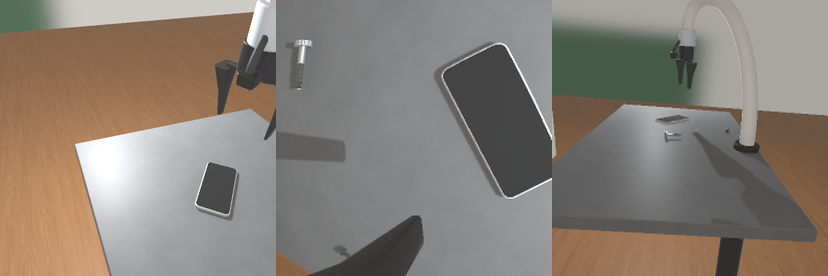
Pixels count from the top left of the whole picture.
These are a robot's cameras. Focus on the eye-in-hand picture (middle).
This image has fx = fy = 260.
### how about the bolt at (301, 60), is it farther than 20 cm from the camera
yes

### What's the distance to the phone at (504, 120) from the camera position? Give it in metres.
Maybe 0.250 m.

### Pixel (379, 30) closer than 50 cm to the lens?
yes

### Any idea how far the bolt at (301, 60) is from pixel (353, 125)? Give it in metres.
That's roughly 0.111 m.

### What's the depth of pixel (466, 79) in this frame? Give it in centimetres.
25.7 cm, roughly.

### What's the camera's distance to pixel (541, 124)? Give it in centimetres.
It's 23.9 cm away.

